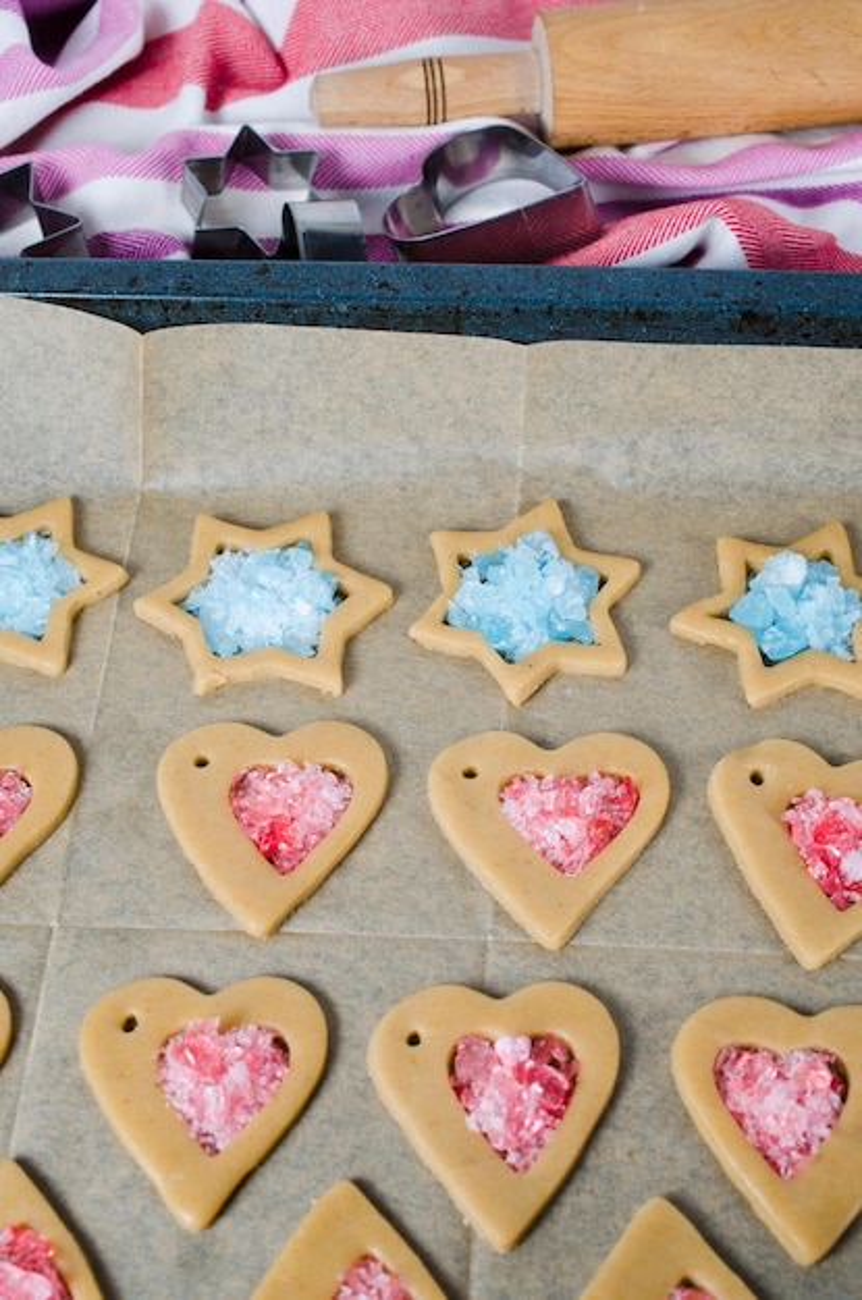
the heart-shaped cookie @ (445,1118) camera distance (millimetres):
594
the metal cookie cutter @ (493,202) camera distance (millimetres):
753
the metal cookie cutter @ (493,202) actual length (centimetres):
6
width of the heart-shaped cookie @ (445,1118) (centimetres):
6
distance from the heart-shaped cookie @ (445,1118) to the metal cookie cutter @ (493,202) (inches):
12
